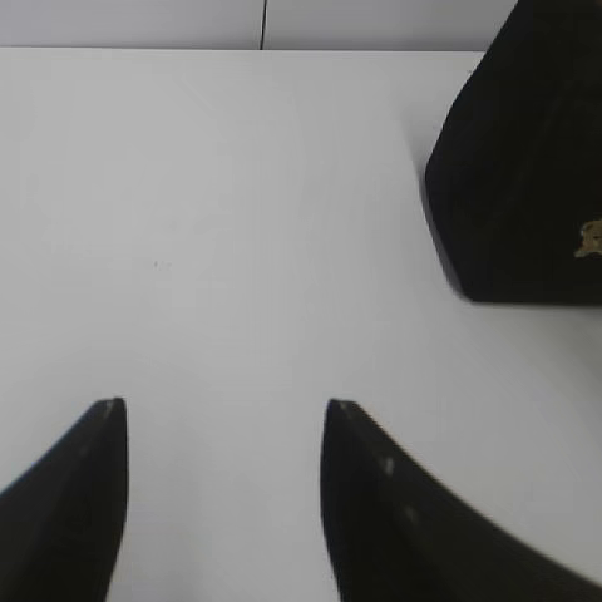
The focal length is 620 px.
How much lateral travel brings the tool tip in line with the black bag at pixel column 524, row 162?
Probably 183 millimeters right.

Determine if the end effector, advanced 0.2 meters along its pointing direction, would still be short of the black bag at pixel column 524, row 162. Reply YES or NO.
YES

